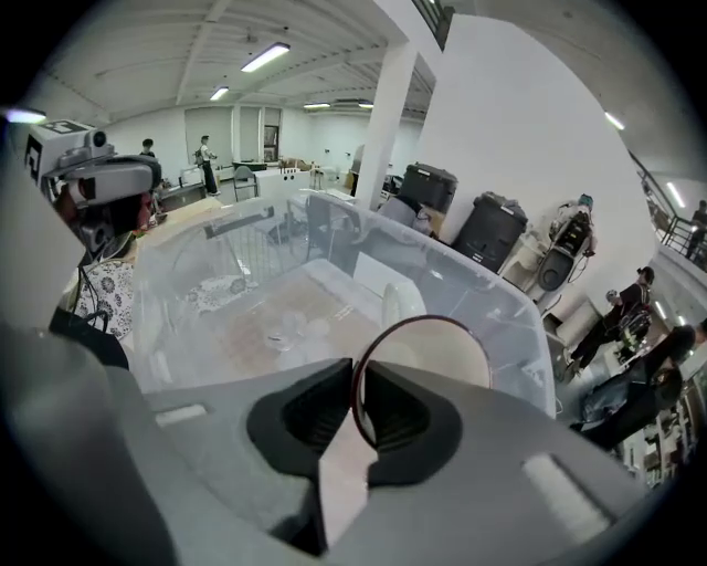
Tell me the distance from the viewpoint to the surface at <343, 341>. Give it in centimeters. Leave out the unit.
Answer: 43.4
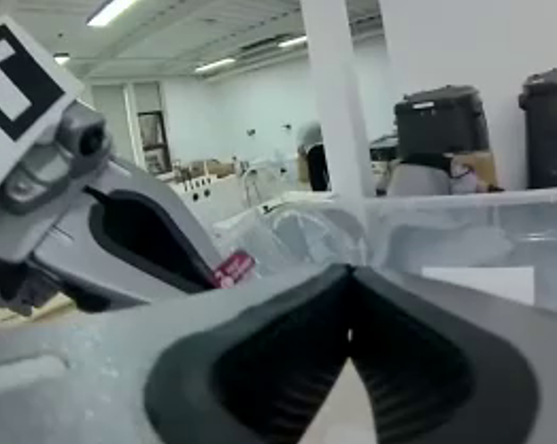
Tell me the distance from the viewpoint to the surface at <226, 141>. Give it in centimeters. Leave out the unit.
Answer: 645.4
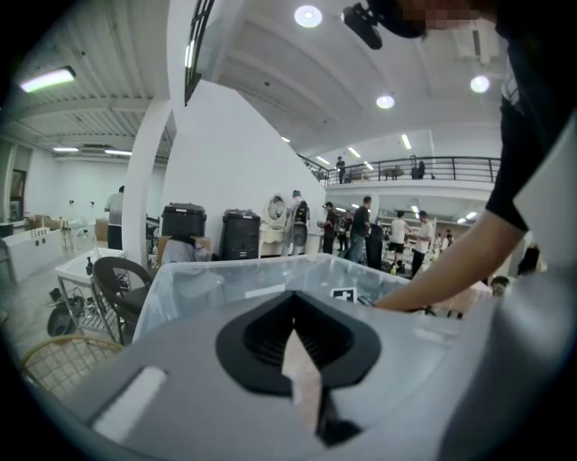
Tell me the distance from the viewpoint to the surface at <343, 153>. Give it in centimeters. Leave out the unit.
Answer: 768.6
